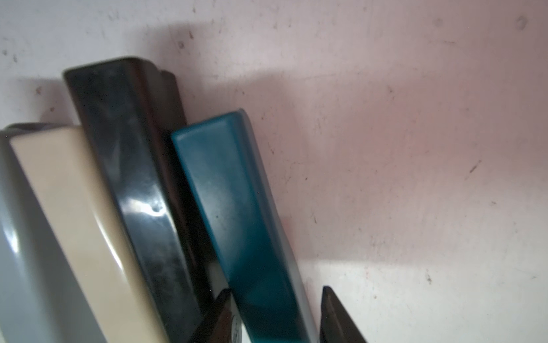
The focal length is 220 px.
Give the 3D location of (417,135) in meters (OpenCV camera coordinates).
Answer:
(0.069, -0.016, 0.105)

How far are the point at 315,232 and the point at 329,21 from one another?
0.309 ft

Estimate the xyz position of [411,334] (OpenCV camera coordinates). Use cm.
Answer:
(8.2, 9.1, 13.0)

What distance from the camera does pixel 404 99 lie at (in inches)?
3.98

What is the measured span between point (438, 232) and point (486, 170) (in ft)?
0.119

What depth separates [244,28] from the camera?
98 mm

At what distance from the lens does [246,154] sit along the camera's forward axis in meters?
0.085

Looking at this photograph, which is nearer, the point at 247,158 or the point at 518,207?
the point at 247,158

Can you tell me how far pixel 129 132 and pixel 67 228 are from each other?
4.7 cm

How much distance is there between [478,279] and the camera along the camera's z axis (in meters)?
0.119

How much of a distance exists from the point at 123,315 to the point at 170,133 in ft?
0.261

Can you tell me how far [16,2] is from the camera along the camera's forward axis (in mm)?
101

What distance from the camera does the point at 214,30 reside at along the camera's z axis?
0.323 ft

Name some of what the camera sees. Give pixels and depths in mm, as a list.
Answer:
- teal case (246,232): 90 mm

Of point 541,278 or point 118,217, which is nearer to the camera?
point 118,217

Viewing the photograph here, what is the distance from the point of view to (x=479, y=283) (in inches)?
4.72

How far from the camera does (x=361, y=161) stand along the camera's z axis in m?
0.109
